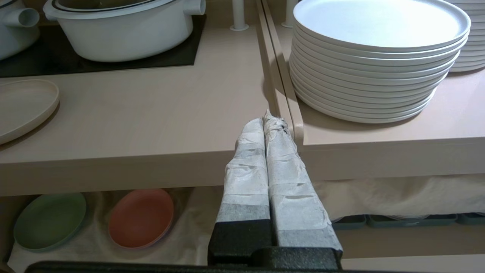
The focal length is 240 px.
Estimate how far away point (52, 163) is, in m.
0.355
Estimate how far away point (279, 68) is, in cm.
45.9
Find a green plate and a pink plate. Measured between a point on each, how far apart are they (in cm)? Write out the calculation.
Green plate: pixel (47, 224), depth ≈ 72.9 cm
Pink plate: pixel (142, 215), depth ≈ 74.1 cm
Gap in the image plane ≈ 28.8 cm
Depth gap = 74.1 - 72.9 = 1.2 cm
Distance = sqrt(gap in the image plane^2 + depth gap^2) = sqrt(28.8^2 + 1.2^2) = 28.8 cm
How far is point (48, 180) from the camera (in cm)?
38.4
